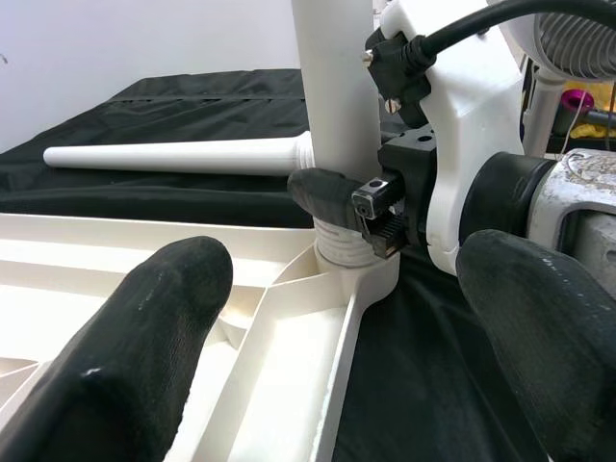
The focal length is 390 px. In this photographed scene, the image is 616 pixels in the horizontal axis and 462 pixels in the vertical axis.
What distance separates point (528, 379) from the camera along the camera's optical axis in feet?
0.239

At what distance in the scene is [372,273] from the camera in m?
0.241

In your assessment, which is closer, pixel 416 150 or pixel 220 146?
pixel 416 150

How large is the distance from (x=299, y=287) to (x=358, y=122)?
0.108 metres

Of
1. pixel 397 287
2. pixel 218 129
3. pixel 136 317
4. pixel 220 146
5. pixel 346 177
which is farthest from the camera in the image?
pixel 218 129

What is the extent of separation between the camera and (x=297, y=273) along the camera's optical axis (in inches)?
10.33

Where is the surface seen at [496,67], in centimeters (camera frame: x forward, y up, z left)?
(13.7, 5.8, -6.5)

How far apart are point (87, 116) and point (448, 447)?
73.1 centimetres

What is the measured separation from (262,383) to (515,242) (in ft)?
0.562

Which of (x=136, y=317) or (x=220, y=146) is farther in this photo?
(x=220, y=146)

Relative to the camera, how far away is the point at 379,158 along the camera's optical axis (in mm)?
176

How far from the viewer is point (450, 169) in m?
0.142

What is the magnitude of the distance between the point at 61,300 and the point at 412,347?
26.9 centimetres

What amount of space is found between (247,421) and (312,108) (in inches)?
6.39

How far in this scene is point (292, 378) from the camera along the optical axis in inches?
8.47

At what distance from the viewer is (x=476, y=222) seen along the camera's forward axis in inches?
5.66

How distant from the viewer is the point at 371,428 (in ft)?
0.647

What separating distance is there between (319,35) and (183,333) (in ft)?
0.462

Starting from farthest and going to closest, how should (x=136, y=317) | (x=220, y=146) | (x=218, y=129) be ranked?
1. (x=218, y=129)
2. (x=220, y=146)
3. (x=136, y=317)

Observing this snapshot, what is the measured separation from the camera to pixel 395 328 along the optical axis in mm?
245

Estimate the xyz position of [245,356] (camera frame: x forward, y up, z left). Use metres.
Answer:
(0.217, -0.070, 0.037)

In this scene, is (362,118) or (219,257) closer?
(219,257)

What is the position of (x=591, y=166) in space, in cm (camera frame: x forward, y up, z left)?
(12.8, 2.1, -9.3)
